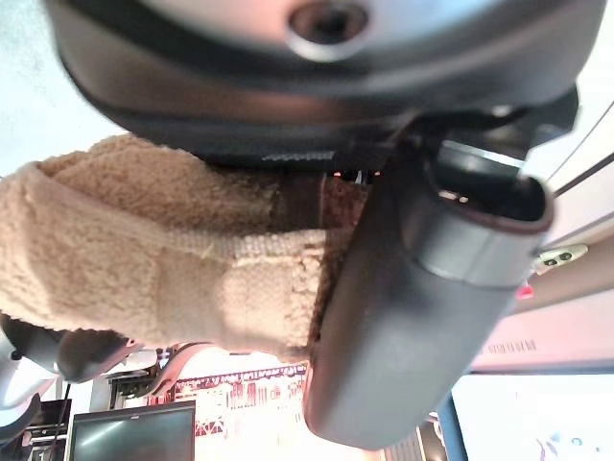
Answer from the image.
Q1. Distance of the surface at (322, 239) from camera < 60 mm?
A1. Nope

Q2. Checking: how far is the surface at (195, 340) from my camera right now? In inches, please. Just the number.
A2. 3.6

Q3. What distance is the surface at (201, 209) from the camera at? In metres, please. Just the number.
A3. 0.085

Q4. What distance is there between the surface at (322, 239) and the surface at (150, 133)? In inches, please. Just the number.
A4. 1.8

